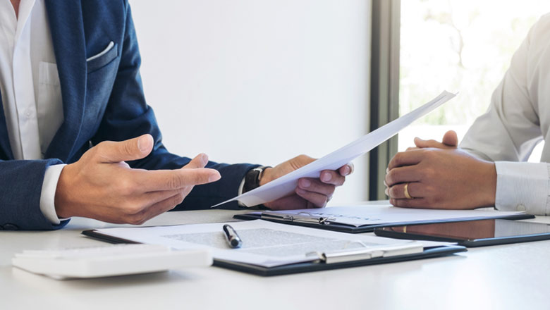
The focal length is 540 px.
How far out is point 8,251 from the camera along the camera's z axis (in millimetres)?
627

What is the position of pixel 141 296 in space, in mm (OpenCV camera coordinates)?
(-102, 109, 416)

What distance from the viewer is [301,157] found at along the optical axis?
1.22m

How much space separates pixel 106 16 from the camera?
128cm

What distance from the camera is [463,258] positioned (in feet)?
1.97

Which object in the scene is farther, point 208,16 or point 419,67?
point 419,67

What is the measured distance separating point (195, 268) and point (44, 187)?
38 centimetres

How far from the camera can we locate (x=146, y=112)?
1378 mm

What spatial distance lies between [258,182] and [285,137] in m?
1.66

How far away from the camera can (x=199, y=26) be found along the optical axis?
8.17 feet

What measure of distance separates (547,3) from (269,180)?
2069 mm

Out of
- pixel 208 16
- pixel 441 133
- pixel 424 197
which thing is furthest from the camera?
pixel 441 133

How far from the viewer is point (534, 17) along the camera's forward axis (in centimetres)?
263

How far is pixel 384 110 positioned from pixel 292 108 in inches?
24.6

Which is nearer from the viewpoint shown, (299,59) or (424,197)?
(424,197)

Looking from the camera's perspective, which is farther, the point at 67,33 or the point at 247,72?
the point at 247,72

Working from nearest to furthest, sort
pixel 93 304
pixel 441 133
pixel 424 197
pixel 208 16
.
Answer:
pixel 93 304 < pixel 424 197 < pixel 208 16 < pixel 441 133

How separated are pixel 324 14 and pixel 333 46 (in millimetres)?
183

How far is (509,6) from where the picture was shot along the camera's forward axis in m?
2.72

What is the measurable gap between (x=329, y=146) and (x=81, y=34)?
1.98 metres

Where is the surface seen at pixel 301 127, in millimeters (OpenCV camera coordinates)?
(140, -148, 2887)

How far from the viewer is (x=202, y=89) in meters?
2.51

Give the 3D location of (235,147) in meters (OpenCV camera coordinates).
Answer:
(-0.19, -0.04, 2.64)
